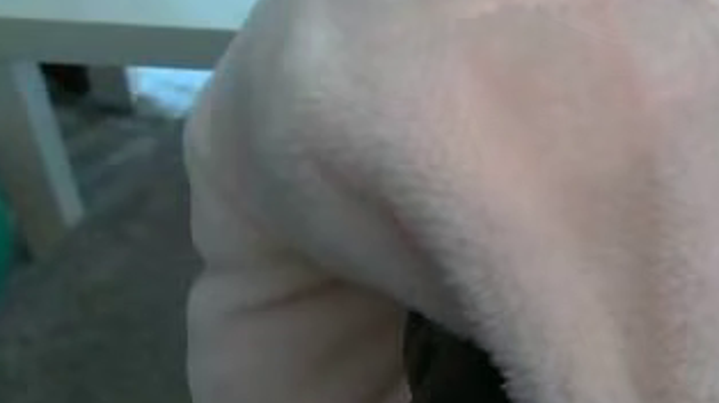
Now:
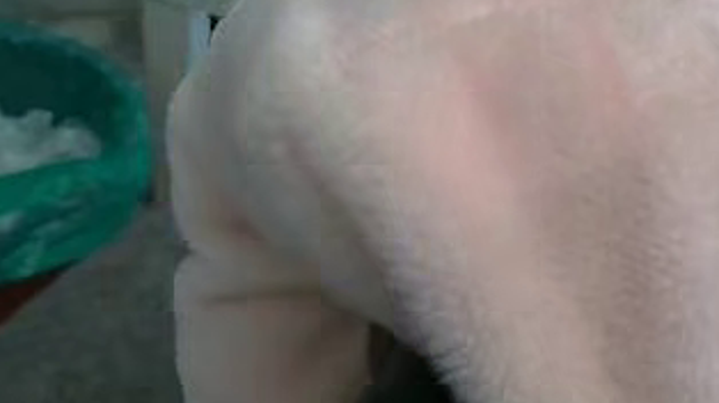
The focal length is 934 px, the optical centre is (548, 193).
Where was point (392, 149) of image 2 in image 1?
moved
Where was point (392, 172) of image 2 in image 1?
moved
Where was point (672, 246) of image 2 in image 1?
moved
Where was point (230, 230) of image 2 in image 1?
on the gripper
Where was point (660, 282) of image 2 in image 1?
moved
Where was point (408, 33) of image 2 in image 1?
moved
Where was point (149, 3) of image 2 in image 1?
out of view
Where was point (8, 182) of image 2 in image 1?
out of view
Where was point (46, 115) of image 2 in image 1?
out of view
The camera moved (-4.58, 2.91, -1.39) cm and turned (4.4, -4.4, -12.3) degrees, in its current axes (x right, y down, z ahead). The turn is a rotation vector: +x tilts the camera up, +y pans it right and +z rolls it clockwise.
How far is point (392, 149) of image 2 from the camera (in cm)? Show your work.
Match in image 1: it moved, so can't triangulate
Estimated depth ≈ 6.2 cm
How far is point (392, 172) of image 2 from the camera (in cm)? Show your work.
Match in image 1: it moved, so can't triangulate
Estimated depth ≈ 6.1 cm
